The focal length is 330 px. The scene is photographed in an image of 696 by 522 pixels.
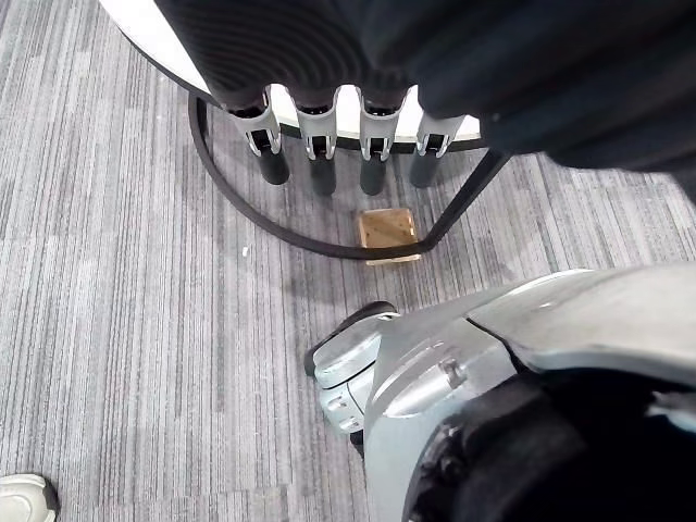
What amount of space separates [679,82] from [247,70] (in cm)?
9.8

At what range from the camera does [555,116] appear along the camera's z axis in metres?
0.08

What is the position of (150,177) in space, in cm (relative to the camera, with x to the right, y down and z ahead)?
(-45.0, -20.2, 71.5)

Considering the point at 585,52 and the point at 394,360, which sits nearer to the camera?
the point at 585,52

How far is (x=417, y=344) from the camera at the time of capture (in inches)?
8.70

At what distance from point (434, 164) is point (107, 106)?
0.93 m

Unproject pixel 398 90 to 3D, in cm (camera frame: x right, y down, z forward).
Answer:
(1.2, -5.2, 9.6)

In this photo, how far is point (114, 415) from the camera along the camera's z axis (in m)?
0.58

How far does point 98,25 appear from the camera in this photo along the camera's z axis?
0.83 meters

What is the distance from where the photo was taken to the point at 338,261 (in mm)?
683

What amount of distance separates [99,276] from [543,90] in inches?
31.34

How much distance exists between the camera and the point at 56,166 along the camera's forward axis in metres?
0.71

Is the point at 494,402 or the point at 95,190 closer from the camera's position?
the point at 494,402

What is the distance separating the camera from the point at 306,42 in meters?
0.07

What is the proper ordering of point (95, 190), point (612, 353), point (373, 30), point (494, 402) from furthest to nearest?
point (95, 190)
point (494, 402)
point (612, 353)
point (373, 30)

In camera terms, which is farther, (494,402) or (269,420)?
(269,420)

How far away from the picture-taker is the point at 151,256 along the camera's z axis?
66.5 cm

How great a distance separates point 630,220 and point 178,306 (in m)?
0.99

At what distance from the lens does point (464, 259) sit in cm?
70.1

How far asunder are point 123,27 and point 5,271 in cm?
60.5

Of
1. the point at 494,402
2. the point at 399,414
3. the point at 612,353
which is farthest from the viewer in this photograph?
the point at 399,414

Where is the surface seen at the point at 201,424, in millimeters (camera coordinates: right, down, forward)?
(-277, 273, 584)

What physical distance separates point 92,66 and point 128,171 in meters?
0.32
